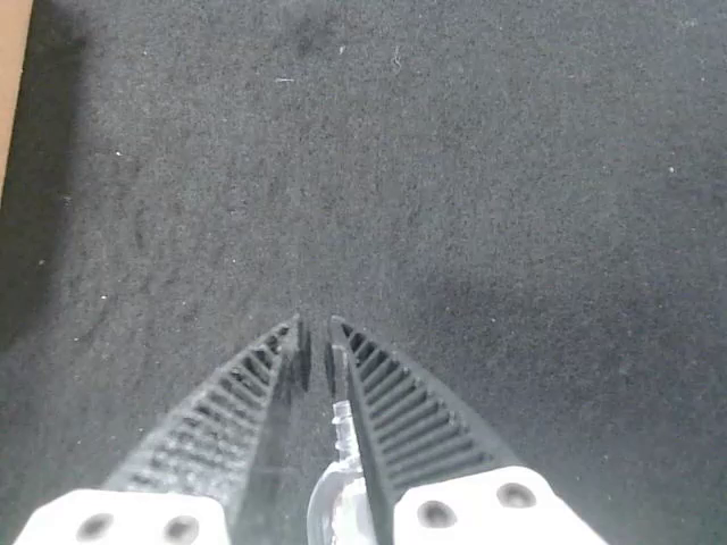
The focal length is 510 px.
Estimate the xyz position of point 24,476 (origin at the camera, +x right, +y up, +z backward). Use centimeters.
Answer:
(-11.4, -7.2, -17.7)

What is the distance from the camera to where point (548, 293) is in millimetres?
174

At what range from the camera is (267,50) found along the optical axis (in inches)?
7.86

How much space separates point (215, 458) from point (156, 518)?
16 millimetres

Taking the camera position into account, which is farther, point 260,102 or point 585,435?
point 260,102

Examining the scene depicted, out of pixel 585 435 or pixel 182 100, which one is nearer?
pixel 585 435

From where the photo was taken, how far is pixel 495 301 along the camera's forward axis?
0.174m

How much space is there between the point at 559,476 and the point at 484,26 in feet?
0.525

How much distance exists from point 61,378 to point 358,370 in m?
0.126

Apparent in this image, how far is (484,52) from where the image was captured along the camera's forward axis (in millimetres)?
192

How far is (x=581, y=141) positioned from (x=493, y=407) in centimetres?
9.8

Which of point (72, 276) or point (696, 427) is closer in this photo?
point (696, 427)

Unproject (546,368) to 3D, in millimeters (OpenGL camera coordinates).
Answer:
(62, -33, -169)

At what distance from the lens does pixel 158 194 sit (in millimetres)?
192

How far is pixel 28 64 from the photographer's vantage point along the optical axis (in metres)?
0.207

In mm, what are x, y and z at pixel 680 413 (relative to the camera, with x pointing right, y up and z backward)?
(102, -46, -163)

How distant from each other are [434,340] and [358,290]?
0.031m

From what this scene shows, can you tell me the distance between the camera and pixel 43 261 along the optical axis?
0.627ft

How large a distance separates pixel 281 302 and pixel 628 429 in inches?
4.73

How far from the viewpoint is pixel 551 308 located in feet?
0.566

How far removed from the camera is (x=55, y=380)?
0.182 metres
